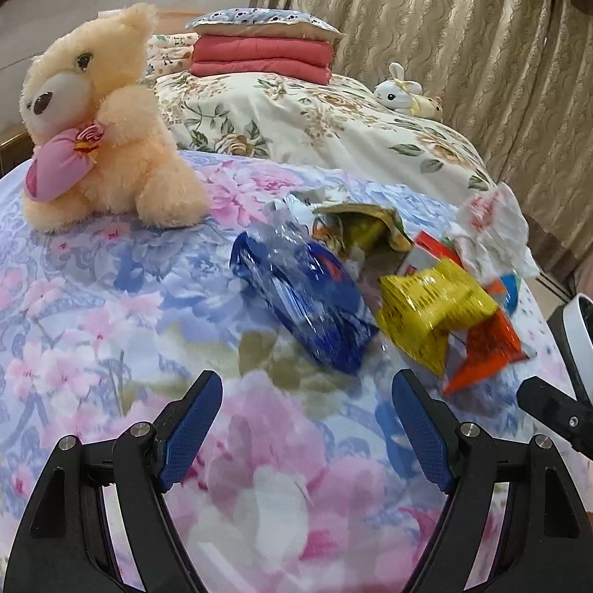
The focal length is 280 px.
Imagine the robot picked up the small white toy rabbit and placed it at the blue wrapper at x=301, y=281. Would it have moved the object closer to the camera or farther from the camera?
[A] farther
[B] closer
B
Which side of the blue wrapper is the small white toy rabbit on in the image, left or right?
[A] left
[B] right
B
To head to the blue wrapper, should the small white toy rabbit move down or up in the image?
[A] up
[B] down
B
